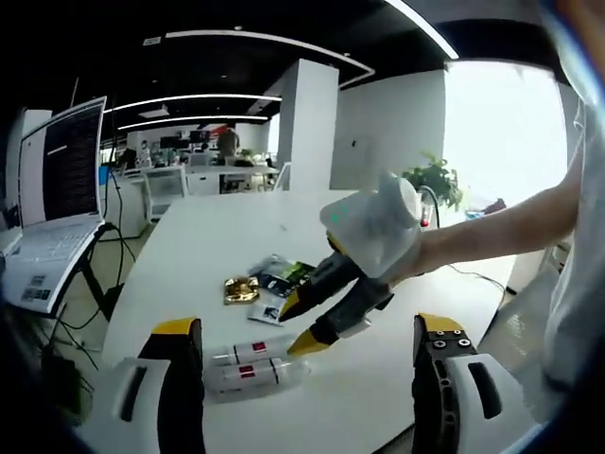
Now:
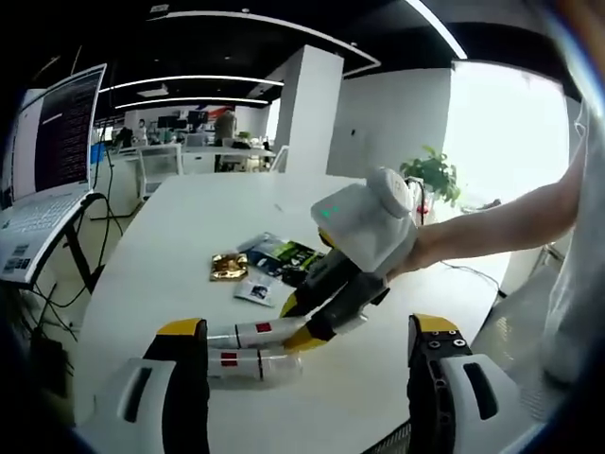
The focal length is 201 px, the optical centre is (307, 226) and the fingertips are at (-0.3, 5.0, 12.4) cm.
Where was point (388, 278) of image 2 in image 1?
[392, 283]
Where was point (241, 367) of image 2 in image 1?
[258, 377]
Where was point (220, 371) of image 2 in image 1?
[239, 383]
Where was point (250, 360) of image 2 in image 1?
[265, 370]
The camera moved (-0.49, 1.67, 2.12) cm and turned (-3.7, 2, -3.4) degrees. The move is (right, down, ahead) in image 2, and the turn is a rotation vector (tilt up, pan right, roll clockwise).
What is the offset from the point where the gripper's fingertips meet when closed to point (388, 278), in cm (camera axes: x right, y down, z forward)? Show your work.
Same point in image 1: (392, 283)
Lens distortion: too large to triangulate
Depth ≈ 16.8 cm
Right of the camera ≈ 7.3 cm
Down from the camera ≈ 4.7 cm
Offset = (right, down, depth) - fingertips = (7.3, 4.7, 16.8) - (-0.3, 5.0, 12.4) = (7.6, -0.3, 4.4) cm
Would the fingertips close on that exact spot? no
